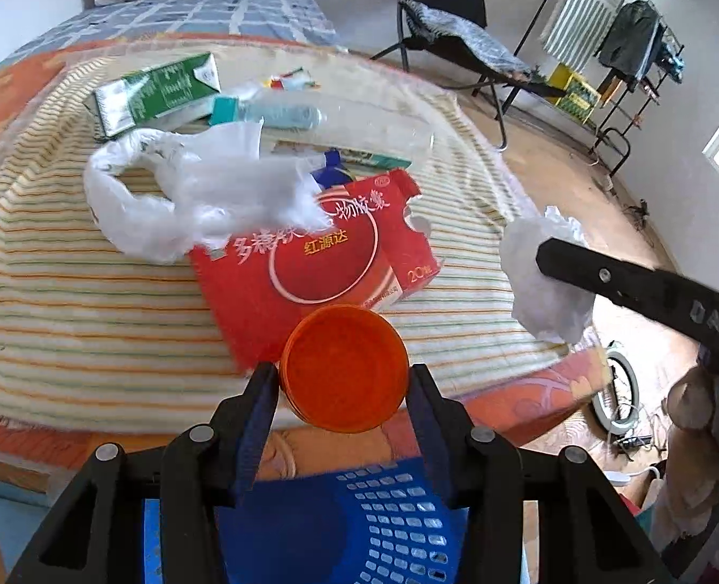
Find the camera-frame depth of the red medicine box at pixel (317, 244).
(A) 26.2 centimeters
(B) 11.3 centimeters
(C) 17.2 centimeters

(C)

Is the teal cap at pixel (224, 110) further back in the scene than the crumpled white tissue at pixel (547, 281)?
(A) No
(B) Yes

(B)

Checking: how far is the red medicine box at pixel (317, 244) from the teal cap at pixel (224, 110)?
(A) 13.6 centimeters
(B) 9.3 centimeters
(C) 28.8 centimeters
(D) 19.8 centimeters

(A)

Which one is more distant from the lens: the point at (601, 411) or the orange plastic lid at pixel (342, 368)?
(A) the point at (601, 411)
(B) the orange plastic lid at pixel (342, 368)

(A)

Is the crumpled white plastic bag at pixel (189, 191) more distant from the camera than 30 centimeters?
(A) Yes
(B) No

(B)

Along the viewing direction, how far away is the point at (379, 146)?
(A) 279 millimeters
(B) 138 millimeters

(A)

